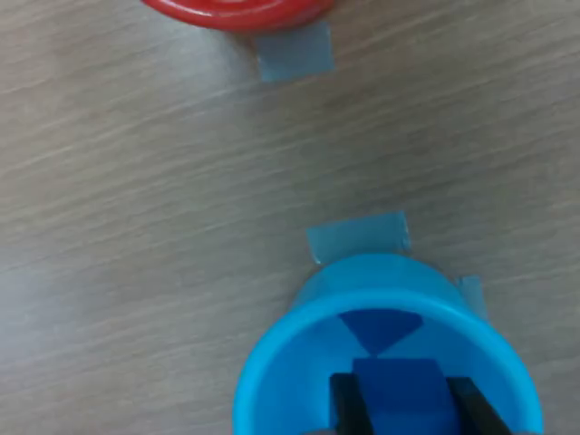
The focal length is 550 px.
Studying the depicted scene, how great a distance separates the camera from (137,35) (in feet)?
0.786

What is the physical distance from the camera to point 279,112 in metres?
0.238

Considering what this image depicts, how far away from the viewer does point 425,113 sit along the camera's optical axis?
0.230 meters

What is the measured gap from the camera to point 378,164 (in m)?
0.237

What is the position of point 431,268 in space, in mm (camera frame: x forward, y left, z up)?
(240, -62, -21)

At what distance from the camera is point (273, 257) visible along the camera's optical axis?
25.3 cm

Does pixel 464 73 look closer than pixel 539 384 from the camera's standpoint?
Yes

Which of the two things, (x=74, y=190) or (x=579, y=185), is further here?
(x=74, y=190)

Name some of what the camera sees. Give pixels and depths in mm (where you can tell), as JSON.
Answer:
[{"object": "dark blue cube", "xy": [400, 399]}, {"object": "blue bin", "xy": [271, 372], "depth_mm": 197}]

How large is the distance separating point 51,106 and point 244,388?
0.156 m

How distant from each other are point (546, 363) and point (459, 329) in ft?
0.324

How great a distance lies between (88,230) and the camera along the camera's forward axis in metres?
0.264

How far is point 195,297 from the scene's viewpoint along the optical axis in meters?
0.263

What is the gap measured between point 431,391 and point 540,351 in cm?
12.4

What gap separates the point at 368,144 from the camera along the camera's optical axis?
0.236 metres

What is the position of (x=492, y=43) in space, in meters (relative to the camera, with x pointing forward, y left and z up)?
(0.220, -0.080, 0.069)

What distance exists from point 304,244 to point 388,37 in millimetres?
94
